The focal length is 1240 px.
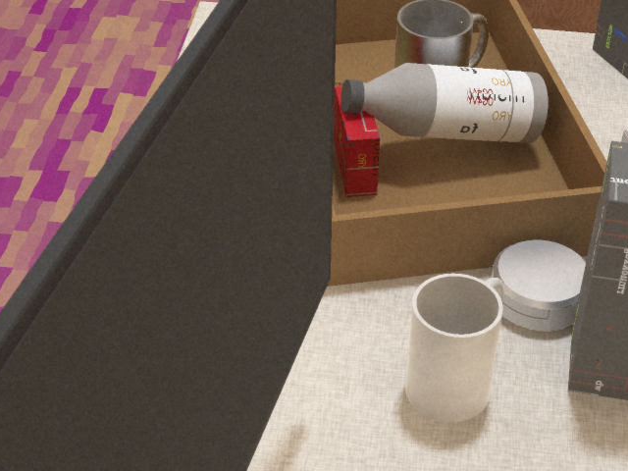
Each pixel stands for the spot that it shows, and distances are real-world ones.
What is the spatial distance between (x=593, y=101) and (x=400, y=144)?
0.728 feet

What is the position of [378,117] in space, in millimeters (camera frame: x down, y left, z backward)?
(-110, -60, -1155)

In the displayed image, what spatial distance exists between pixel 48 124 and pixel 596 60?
174.2 cm

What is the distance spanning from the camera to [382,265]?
108.4cm

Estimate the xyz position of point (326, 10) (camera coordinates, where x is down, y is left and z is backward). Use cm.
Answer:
(-13.3, -0.7, -73.7)

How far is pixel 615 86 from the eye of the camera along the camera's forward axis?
1321mm

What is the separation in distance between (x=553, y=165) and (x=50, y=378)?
0.84 meters

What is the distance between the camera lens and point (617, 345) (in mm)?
955

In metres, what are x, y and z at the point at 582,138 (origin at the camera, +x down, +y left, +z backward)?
(-0.089, -0.246, -1.136)

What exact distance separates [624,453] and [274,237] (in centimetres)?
38.3

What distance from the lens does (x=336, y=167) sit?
1.21 m

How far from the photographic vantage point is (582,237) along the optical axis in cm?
110.4

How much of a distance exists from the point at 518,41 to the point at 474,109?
174 millimetres

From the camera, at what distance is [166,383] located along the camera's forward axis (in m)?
0.59

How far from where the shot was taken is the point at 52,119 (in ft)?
9.37

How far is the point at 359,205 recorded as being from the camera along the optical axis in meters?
1.17

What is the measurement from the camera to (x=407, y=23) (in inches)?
49.37

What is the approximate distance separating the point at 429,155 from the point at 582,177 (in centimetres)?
15.7
